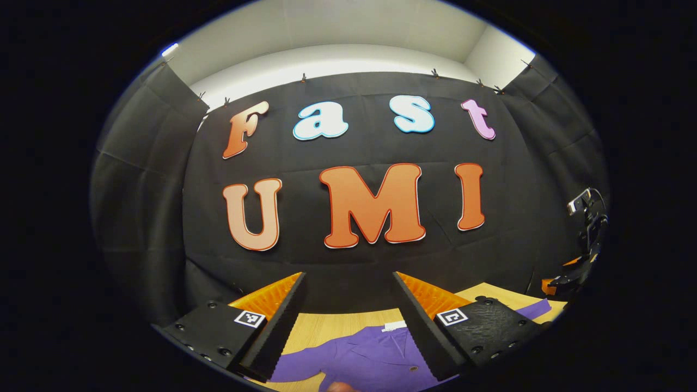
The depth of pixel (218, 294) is 62.3 centimetres.
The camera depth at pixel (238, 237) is 66.9 centimetres.
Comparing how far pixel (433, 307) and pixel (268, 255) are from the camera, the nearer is pixel (433, 307).
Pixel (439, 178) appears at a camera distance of 63.9 centimetres.
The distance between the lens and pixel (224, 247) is 67.1 centimetres.
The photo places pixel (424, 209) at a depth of 63.7 centimetres.
